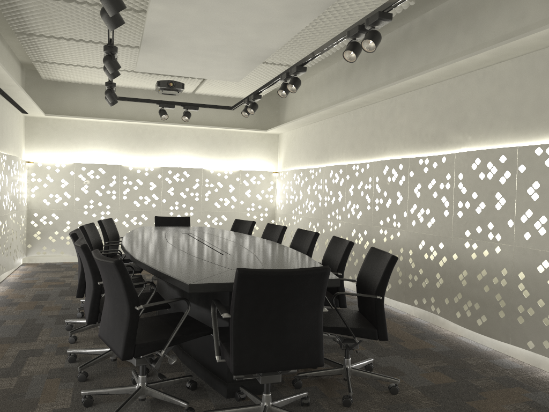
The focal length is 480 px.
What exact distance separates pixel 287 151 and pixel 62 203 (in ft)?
10.9

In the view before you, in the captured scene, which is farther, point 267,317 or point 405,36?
point 405,36

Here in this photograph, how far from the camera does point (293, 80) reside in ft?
12.5

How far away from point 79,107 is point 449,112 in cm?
513

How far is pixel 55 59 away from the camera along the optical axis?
5358 millimetres

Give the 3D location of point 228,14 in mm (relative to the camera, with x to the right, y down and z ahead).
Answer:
(-285, -1179, 2924)

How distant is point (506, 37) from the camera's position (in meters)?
3.30

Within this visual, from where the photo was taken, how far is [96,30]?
4341 millimetres

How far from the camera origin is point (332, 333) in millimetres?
2483

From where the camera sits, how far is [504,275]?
3.28m

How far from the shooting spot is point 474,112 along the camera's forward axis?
3581 mm

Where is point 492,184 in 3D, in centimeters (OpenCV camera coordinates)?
(151, -15, 329)

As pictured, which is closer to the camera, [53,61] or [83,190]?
[53,61]

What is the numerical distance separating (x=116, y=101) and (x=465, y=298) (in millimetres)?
3641

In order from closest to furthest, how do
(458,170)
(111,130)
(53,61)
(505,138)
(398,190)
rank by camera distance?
1. (505,138)
2. (458,170)
3. (398,190)
4. (53,61)
5. (111,130)

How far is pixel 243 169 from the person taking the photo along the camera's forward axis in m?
7.57

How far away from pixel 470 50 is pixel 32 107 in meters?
4.88

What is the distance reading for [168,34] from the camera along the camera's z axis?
332cm

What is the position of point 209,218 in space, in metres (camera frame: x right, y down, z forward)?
(-1.00, 0.19, 7.27)

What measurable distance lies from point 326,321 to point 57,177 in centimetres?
529

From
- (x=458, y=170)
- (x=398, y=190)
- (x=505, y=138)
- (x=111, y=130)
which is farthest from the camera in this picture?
(x=111, y=130)

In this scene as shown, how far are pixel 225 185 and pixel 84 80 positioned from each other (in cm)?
245

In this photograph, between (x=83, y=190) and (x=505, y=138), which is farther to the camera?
(x=83, y=190)
